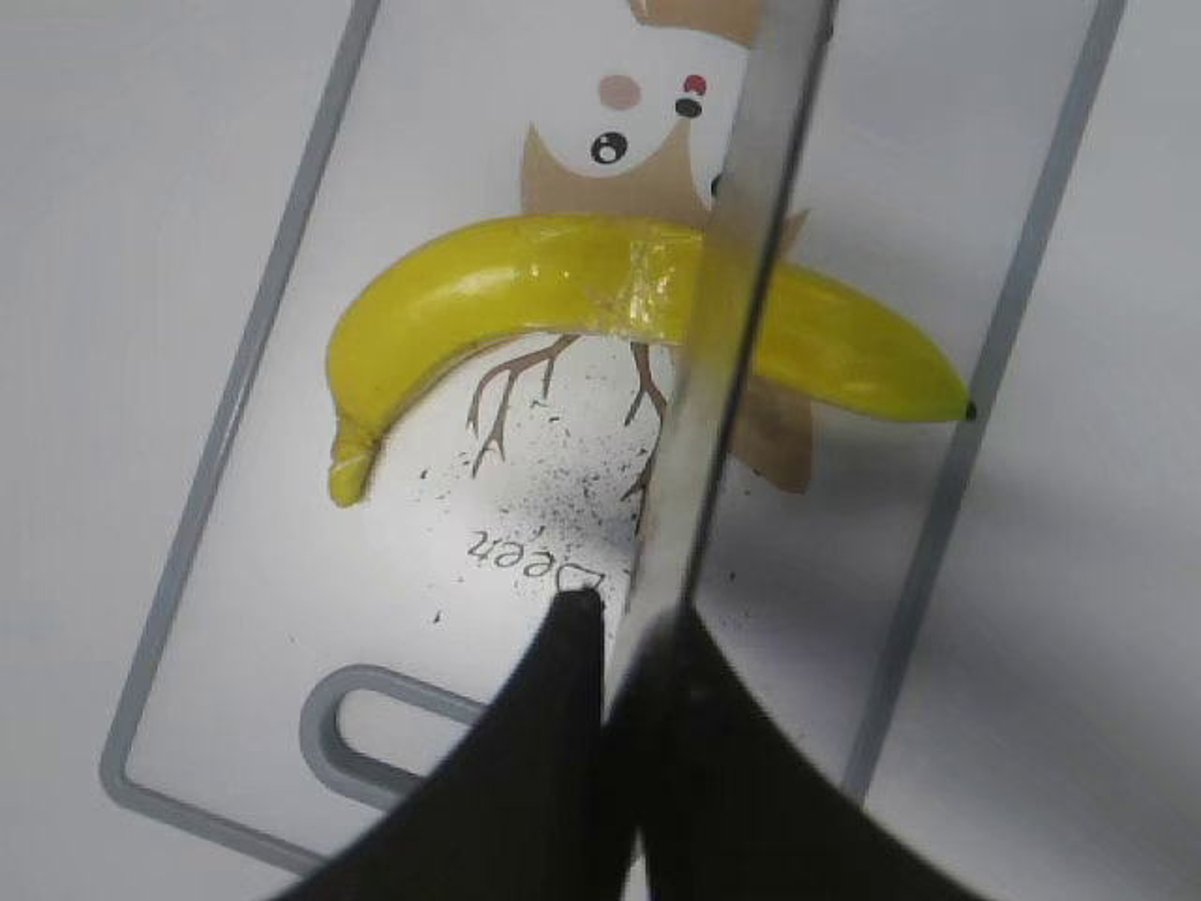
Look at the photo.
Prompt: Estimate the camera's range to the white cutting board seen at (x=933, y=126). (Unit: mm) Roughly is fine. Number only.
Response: 278

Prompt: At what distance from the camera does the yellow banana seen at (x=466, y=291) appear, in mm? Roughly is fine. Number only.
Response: 254

